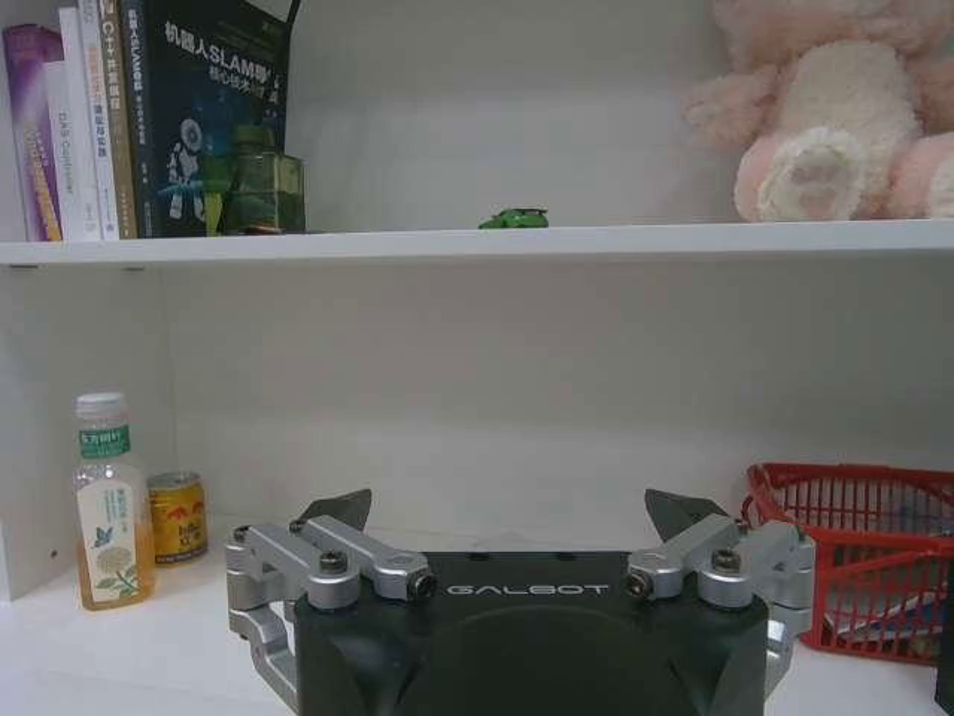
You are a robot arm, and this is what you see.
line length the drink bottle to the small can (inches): 4
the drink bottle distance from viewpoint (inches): 21
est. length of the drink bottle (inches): 8
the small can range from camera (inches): 25
